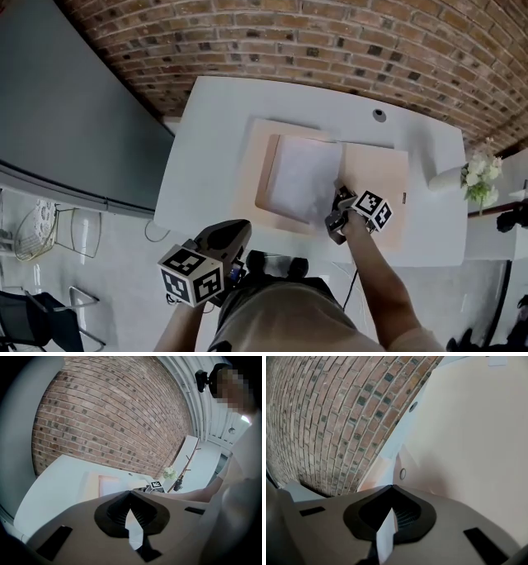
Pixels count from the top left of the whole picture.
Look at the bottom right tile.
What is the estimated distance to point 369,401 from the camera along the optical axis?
1.007ft

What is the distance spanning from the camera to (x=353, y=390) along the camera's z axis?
24.9 cm

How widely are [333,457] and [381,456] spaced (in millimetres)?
451

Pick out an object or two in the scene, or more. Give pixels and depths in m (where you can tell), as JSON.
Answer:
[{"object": "folder", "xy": [473, 423]}, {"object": "snap button", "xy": [402, 472], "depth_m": 0.189}]

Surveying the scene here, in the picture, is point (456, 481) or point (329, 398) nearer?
point (456, 481)

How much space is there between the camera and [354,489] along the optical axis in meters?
0.680

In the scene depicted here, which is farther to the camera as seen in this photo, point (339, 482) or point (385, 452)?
point (339, 482)

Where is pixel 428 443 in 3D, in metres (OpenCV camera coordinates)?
(0.061, -0.032, 0.139)

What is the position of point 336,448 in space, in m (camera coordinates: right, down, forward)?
(-0.401, -0.065, 0.416)

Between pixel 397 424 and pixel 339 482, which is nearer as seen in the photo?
pixel 397 424

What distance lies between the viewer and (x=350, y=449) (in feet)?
1.454

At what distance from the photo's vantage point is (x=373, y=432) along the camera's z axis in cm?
40.8

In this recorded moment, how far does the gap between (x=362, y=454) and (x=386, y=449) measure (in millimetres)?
201

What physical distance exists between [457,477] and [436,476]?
0.105ft

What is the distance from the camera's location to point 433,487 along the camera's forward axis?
4.15 inches

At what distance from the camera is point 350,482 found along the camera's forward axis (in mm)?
615

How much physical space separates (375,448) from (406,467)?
0.346 metres

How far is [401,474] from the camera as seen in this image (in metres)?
0.191
